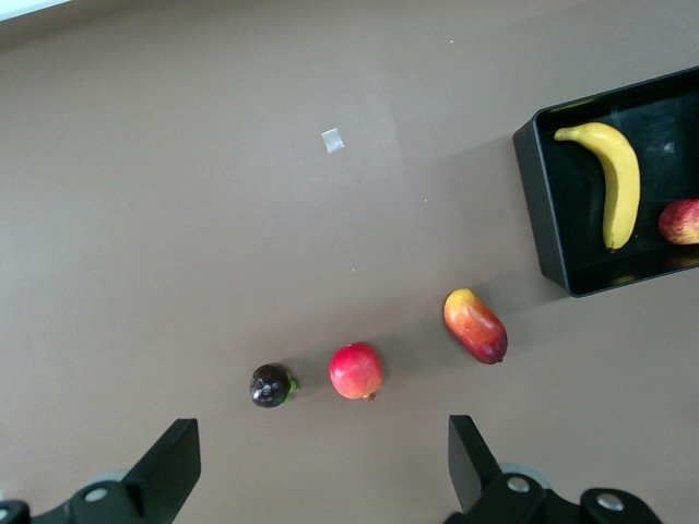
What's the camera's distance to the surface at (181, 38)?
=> It's roughly 0.593 m from the lens.
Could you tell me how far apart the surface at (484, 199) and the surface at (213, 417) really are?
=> Approximately 0.542 m.
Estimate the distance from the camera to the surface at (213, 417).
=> It's about 0.676 m away.
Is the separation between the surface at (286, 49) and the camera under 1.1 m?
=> yes
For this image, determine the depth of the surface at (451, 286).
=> Approximately 0.639 m.
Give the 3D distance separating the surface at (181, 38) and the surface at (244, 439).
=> Looks like 0.611 m.
